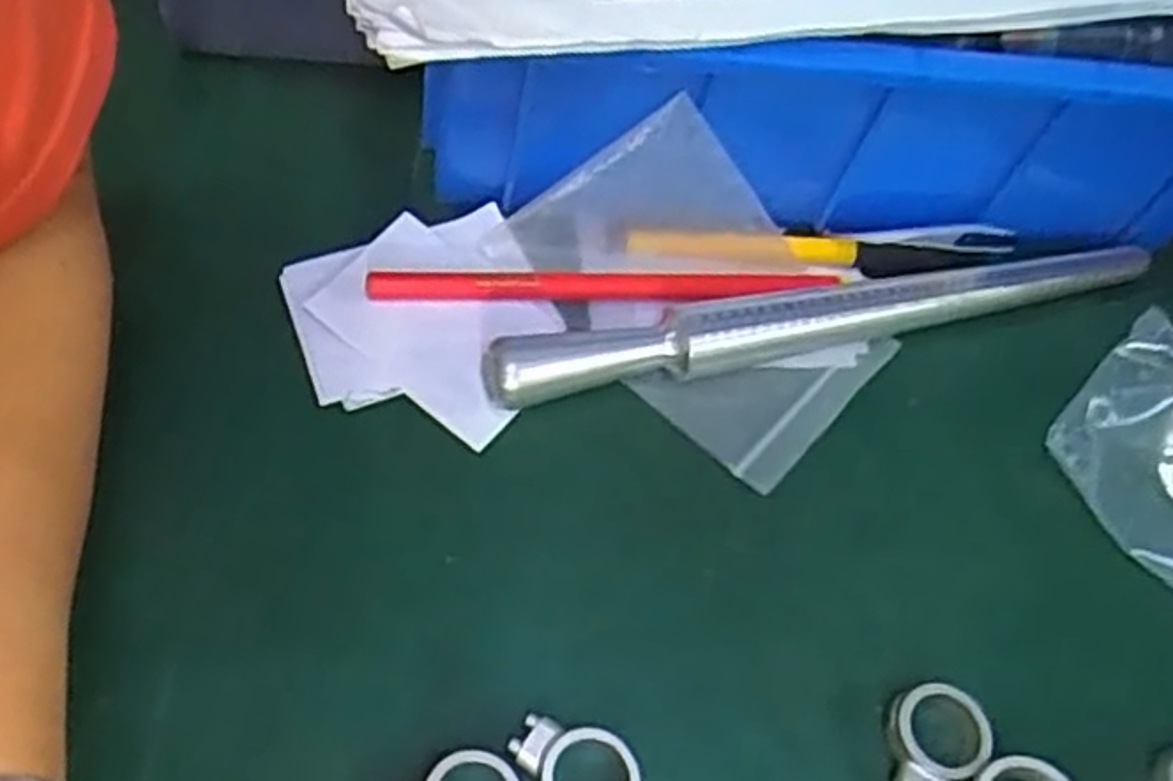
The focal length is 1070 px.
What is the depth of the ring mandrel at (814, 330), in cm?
34.9
